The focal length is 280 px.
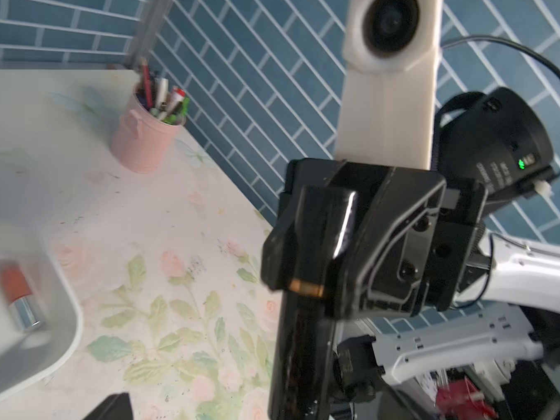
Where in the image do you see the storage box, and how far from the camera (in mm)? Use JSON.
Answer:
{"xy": [71, 316], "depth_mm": 256}

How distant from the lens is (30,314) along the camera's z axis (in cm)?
27.4

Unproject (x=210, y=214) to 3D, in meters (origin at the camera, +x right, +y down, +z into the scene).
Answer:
(-0.151, 0.013, 0.579)

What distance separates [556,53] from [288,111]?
44.3 cm

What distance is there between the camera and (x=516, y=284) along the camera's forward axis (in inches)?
11.24

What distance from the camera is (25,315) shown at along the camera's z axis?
270 millimetres

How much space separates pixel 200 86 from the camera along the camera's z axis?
69.2cm

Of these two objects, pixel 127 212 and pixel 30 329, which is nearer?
pixel 30 329

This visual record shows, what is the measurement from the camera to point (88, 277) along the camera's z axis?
13.34 inches

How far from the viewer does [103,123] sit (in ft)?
1.668

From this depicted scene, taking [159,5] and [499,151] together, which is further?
[159,5]

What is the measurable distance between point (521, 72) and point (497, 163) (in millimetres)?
476

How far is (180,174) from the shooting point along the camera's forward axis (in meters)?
0.585

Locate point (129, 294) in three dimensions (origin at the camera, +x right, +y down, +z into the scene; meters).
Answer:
(-0.213, 0.111, 0.364)

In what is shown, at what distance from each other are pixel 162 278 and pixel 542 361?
1.684ft

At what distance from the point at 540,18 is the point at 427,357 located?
519mm

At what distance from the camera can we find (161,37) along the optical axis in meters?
0.676

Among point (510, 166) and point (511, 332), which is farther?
point (511, 332)
